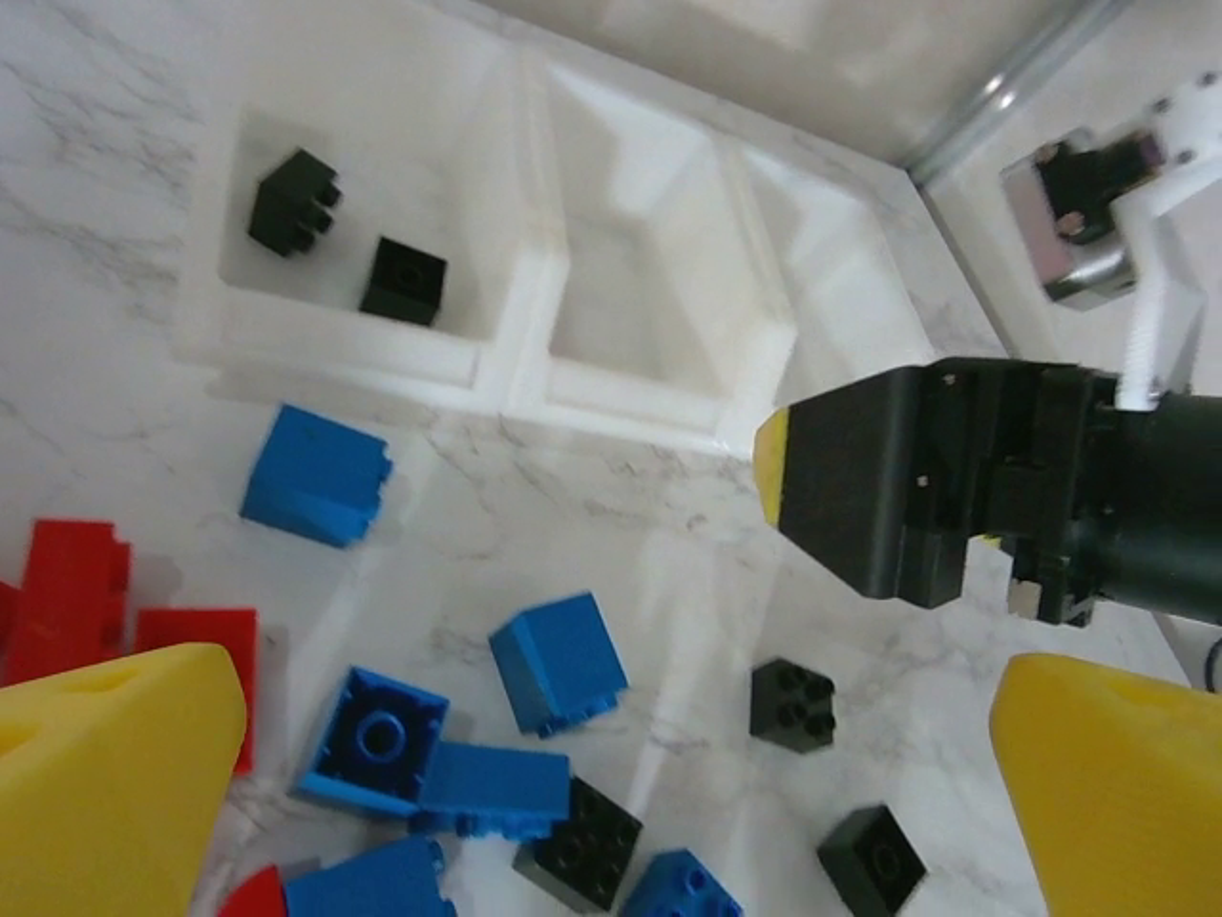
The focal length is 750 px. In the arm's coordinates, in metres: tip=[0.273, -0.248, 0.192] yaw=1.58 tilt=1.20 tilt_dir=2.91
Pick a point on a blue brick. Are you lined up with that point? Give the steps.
Blue brick: at (375, 753)
Spot straight below the gripper: (310, 851)
Error right in the picture ≈ 0.005 m
Error up in the picture ≈ 0.021 m
Picture right, in the arm's axes = (cos(yaw), sin(yaw)) = (cos(1.58), sin(1.58)) = (-0.009, 1.000)
Picture up, in the arm's axes = (-sin(yaw), cos(yaw)) = (-1.000, -0.009)
Move = error right * picture right + error up * picture up = 0.005 * (-0.009, 1.000) + 0.021 * (-1.000, -0.009) = (-0.021, 0.005) m
Target = tip + move = (0.273, -0.248) + (-0.021, 0.005) = (0.252, -0.243) m
Length of the move = sqrt((-0.021)^2 + 0.005^2) = 0.022 m
Lined up (within 0.02 m)? 0.022 >= 0.02, so no
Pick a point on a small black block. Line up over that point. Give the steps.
Small black block: at (871, 864)
Spot straight below the gripper: (310, 851)
Error right in the picture ≈ 0.208 m
Error up in the picture ≈ 0.008 m
Picture right, in the arm's axes = (cos(yaw), sin(yaw)) = (cos(1.58), sin(1.58)) = (-0.009, 1.000)
Picture up, in the arm's axes = (-sin(yaw), cos(yaw)) = (-1.000, -0.009)
Move = error right * picture right + error up * picture up = 0.208 * (-0.009, 1.000) + 0.008 * (-1.000, -0.009) = (-0.010, 0.208) m
Target = tip + move = (0.273, -0.248) + (-0.010, 0.208) = (0.263, -0.040) m
Length of the move = sqrt((-0.010)^2 + 0.208^2) = 0.208 m
Lined up already (within 0.02 m)? 0.208 >= 0.02, so no
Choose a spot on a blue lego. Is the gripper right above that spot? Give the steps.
Blue lego: at (319, 472)
Spot straight below the gripper: (310, 851)
Error right in the picture ≈ -0.029 m
Error up in the picture ≈ 0.108 m
Picture right, in the arm's axes = (cos(yaw), sin(yaw)) = (cos(1.58), sin(1.58)) = (-0.009, 1.000)
Picture up, in the arm's axes = (-sin(yaw), cos(yaw)) = (-1.000, -0.009)
Move = error right * picture right + error up * picture up = -0.029 * (-0.009, 1.000) + 0.108 * (-1.000, -0.009) = (-0.108, -0.030) m
Target = tip + move = (0.273, -0.248) + (-0.108, -0.030) = (0.165, -0.278) m
Length of the move = sqrt((-0.108)^2 + (-0.030)^2) = 0.112 m
Lined up (within 0.02 m)? 0.112 >= 0.02, so no
